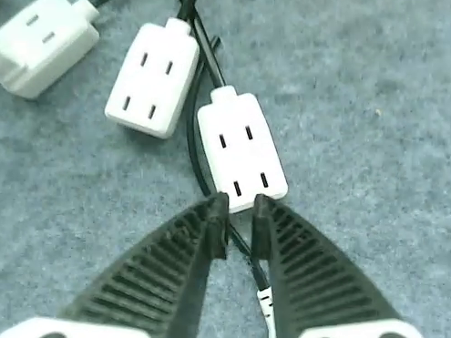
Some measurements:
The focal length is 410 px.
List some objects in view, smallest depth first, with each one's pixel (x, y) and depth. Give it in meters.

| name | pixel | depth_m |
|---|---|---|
| white electrical plug | [240, 151] | 0.177 |
| white electrical plug | [148, 95] | 0.184 |

